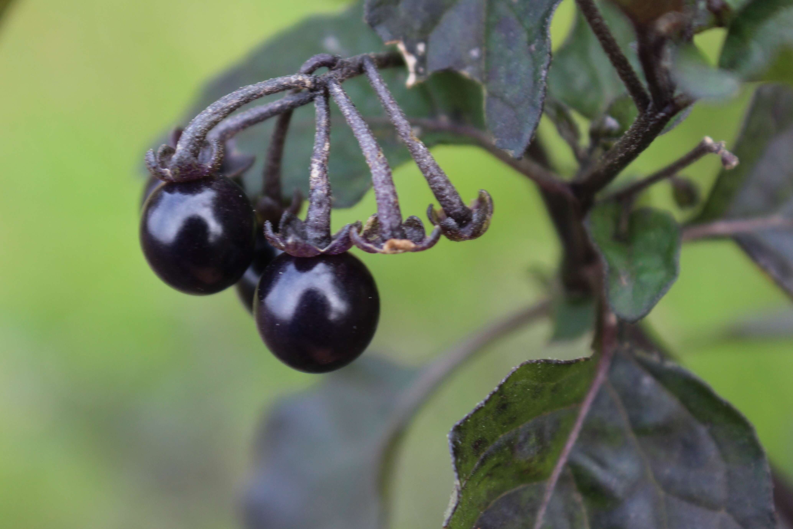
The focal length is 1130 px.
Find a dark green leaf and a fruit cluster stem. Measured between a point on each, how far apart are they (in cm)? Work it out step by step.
Dark green leaf: at (635, 256), depth ≈ 8.5 cm
Fruit cluster stem: at (419, 149), depth ≈ 7.2 cm
Gap in the image plane ≈ 1.8 cm
Depth gap = 8.5 - 7.2 = 1.3 cm
Distance = √(gap in the image plane² + depth gap²) = √(1.8² + 1.3²) = 2.2 cm
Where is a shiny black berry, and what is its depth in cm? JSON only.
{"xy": [317, 310], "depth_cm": 7.3}
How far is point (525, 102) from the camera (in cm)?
7.8
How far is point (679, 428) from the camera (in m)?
0.088
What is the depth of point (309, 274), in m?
0.073
